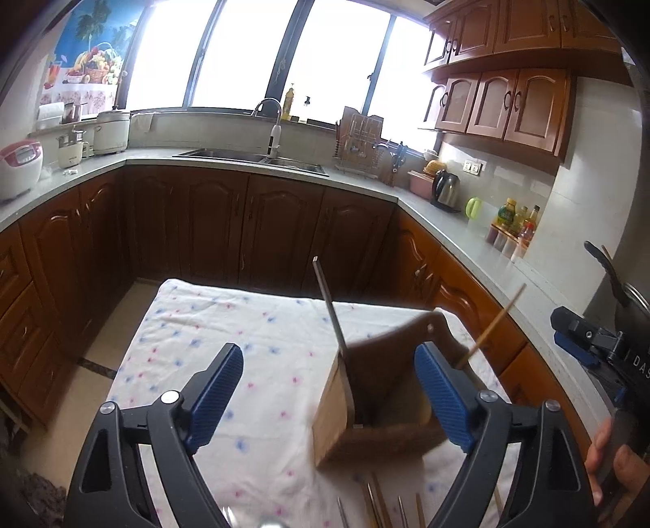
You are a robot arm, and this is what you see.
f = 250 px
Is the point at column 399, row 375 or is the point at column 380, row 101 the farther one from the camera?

point at column 380, row 101

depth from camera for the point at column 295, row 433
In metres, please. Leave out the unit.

0.245

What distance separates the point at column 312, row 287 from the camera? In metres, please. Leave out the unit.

1.387

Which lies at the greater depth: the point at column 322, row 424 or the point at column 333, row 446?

point at column 322, row 424

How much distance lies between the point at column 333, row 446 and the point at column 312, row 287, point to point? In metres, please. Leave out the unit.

1.216

